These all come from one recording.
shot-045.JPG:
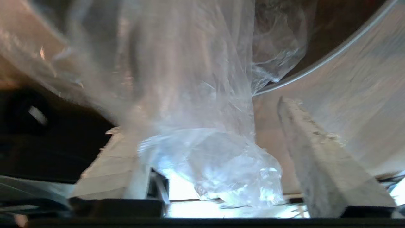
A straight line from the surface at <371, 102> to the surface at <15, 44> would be 37 inches long.
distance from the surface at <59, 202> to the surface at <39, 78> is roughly 11 inches
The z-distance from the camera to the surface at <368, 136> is 29 inches.
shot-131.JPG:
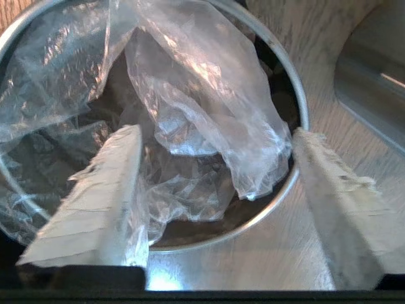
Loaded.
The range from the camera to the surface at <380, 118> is 15 inches.
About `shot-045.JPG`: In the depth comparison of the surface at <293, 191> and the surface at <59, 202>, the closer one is the surface at <59, 202>.
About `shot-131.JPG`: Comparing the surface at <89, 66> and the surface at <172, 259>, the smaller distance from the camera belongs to the surface at <89, 66>.
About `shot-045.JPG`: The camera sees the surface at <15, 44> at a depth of 16 inches.
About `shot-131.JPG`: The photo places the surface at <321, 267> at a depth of 30 inches.
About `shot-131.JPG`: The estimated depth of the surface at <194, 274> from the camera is 30 inches.
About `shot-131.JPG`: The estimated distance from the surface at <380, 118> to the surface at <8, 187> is 17 inches.
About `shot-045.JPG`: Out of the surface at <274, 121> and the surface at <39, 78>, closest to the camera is the surface at <39, 78>.
